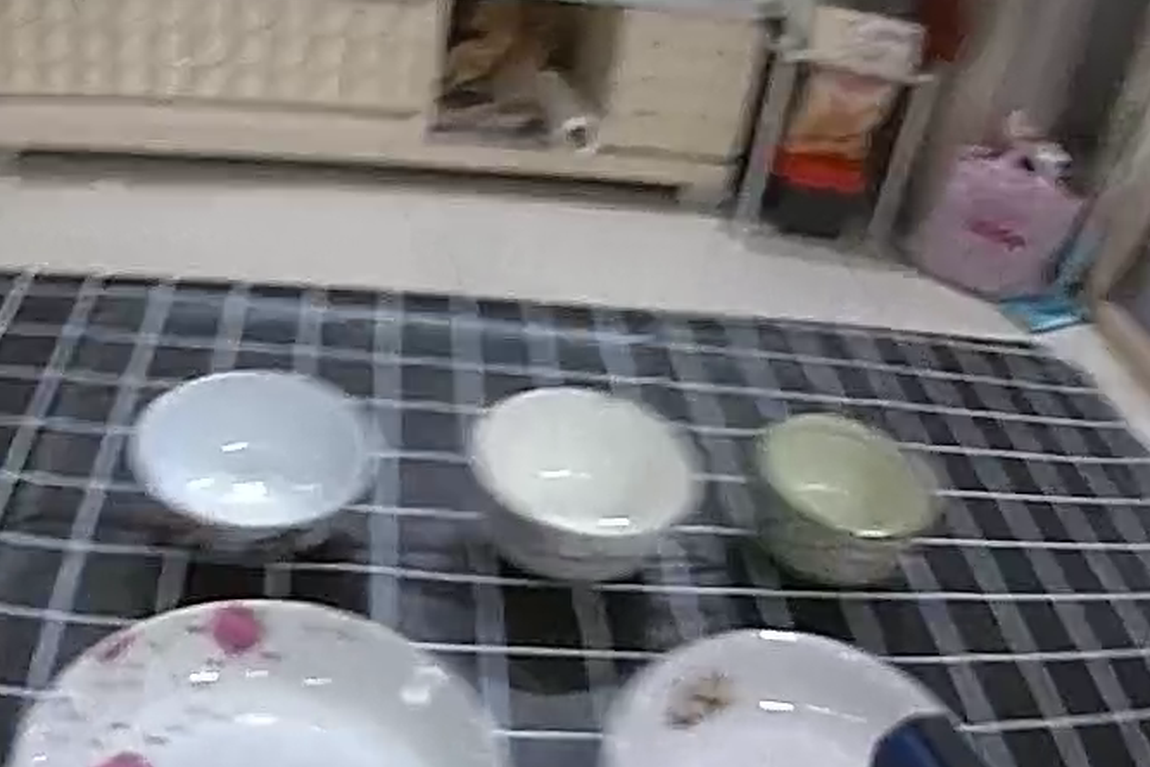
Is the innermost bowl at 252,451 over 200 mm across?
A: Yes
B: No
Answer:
B
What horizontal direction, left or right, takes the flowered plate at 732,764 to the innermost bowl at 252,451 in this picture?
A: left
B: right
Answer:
A
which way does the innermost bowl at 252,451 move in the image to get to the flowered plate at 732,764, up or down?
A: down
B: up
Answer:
A
